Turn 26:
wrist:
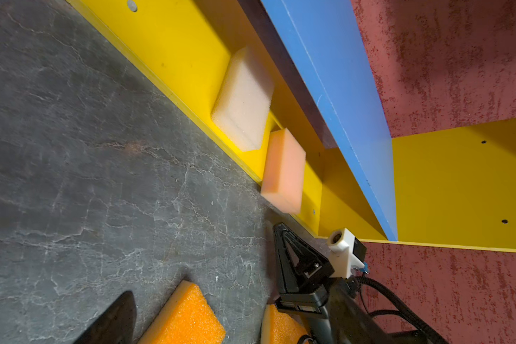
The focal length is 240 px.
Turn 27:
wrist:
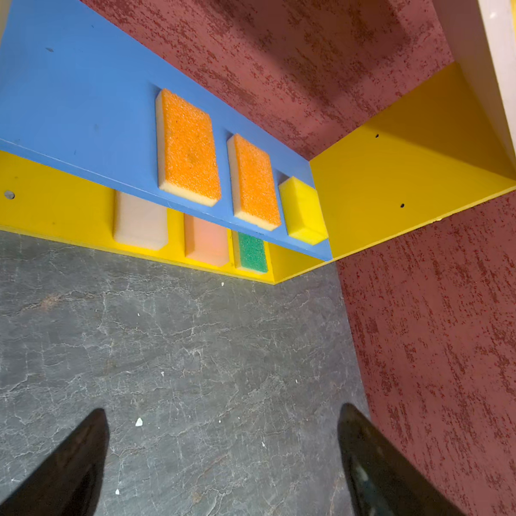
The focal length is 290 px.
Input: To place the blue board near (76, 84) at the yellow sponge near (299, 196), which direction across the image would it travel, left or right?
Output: right
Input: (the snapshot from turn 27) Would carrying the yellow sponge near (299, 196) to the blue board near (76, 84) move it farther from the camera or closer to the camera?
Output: closer
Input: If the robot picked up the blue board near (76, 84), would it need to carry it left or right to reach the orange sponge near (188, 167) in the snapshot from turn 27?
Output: right
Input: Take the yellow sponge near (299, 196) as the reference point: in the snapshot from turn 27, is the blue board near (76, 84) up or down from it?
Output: up
